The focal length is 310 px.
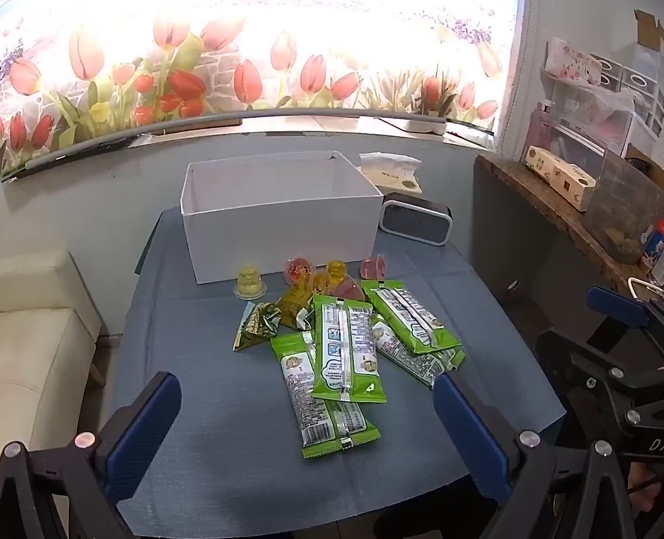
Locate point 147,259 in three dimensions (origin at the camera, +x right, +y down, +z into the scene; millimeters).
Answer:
(-317, -21, 459)

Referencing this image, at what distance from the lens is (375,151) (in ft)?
2.42

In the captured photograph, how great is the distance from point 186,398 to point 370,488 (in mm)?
216

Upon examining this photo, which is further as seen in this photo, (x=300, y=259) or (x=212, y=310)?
(x=300, y=259)

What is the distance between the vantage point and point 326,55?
1.819 ft

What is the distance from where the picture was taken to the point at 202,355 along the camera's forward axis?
1.092 feet

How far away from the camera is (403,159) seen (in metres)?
0.57

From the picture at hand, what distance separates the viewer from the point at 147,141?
0.59 m

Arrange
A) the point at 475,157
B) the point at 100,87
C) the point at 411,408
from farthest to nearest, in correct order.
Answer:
the point at 475,157, the point at 100,87, the point at 411,408

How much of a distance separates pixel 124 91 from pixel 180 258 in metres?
0.40

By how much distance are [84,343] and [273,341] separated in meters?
0.79

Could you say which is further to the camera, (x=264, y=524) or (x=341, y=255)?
(x=341, y=255)

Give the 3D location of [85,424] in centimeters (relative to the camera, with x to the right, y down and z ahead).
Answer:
(-82.2, 51.6, 68.0)

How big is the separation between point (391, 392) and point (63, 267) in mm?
879

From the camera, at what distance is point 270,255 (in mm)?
438

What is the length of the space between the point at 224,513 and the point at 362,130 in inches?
31.63

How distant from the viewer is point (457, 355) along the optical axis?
1.202ft

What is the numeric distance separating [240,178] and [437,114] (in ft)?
1.87

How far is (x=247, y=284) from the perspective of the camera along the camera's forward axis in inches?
16.20

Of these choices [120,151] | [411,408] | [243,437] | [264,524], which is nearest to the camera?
[264,524]

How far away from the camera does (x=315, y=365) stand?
0.32m

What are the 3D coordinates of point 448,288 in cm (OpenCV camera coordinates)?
(19.2, 3.0, 47.7)

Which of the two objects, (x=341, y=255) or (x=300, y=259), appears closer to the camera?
(x=300, y=259)
